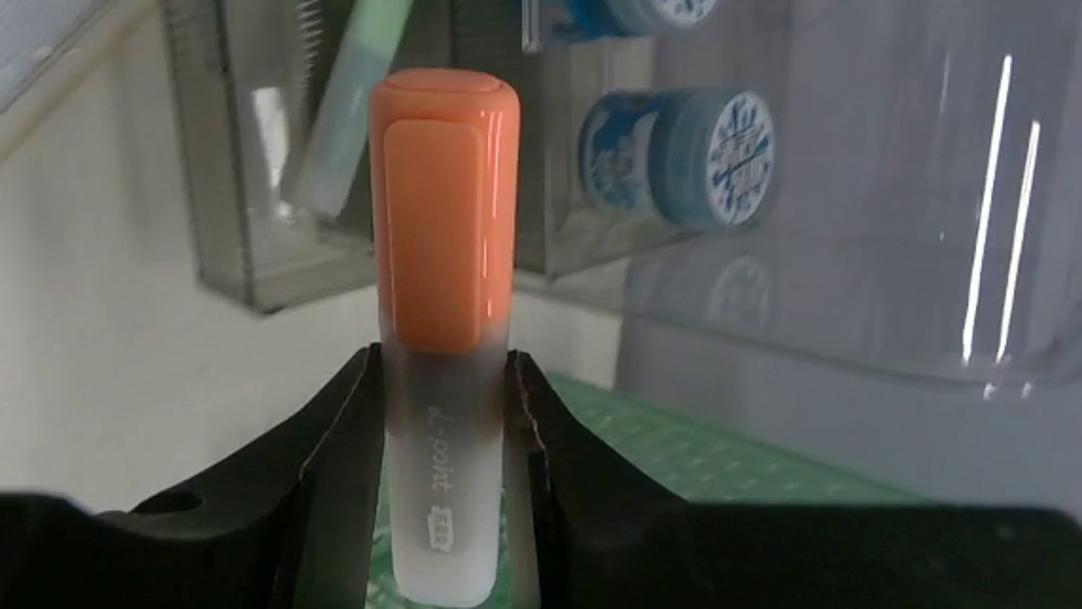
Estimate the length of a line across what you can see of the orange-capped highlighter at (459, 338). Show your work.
Real size: about 2.1 cm
Edge pixels: (383, 338), (506, 338)
Apparent size = 506 - 383 = 123 px
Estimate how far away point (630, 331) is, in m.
0.606
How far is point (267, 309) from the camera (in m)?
0.269
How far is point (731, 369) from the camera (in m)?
0.542
